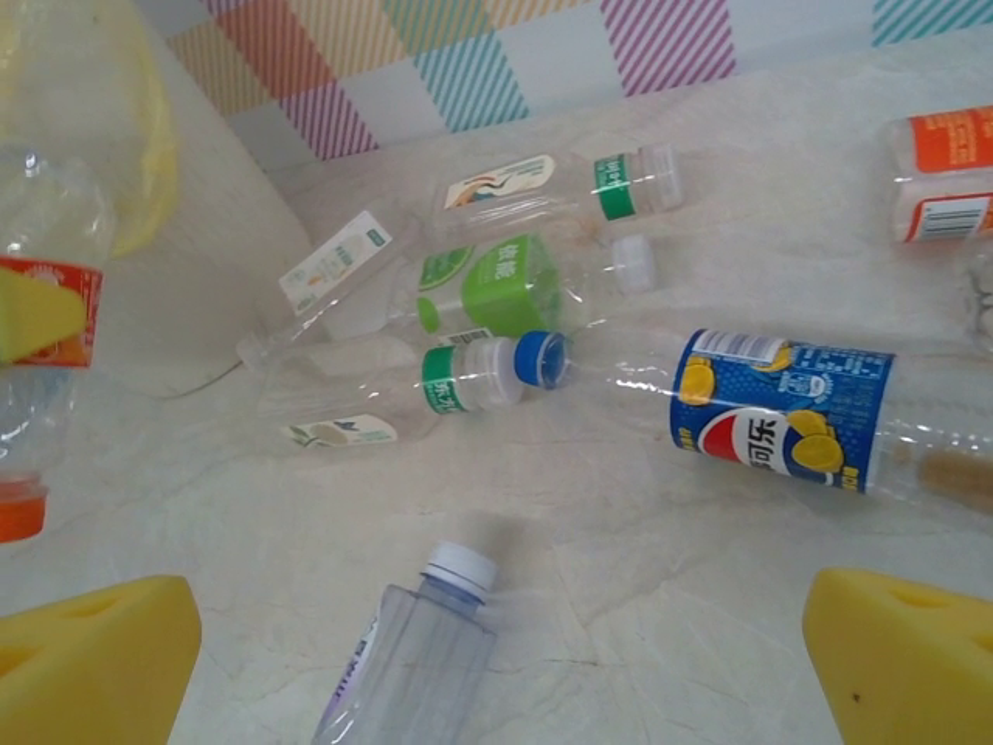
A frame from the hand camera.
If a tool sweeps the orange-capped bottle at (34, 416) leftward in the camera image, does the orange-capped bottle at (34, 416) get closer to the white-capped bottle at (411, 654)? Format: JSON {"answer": "no"}
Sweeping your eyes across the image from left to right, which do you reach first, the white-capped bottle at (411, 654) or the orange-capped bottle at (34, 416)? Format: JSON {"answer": "the orange-capped bottle"}
